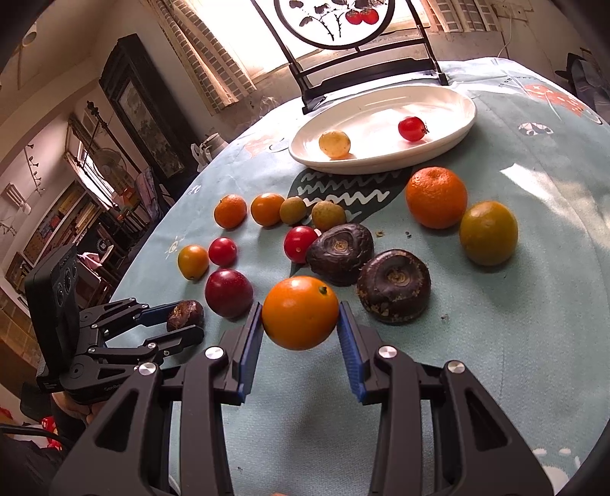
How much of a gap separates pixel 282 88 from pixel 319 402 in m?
1.382

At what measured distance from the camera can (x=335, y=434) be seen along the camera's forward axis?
0.302ft

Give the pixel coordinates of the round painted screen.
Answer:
[335, 19]

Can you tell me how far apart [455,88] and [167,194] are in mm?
2212

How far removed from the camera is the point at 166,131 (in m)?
1.293

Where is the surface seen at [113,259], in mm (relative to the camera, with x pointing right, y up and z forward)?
(-3169, -179, 2976)

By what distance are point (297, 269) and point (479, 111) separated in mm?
317

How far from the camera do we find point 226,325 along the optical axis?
0.603 feet

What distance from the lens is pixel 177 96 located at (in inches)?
49.42

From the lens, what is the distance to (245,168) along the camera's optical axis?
0.408 meters

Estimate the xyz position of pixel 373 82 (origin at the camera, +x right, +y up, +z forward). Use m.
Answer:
(0.190, 0.449, 0.495)

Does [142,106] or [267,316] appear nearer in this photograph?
[267,316]

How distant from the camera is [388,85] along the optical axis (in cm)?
41.9

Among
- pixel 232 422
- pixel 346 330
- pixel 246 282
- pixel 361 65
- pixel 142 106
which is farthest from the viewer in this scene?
pixel 142 106

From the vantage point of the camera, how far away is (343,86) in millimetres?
484

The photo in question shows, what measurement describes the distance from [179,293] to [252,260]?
11.0 cm

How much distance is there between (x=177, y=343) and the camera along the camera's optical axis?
0.529ft
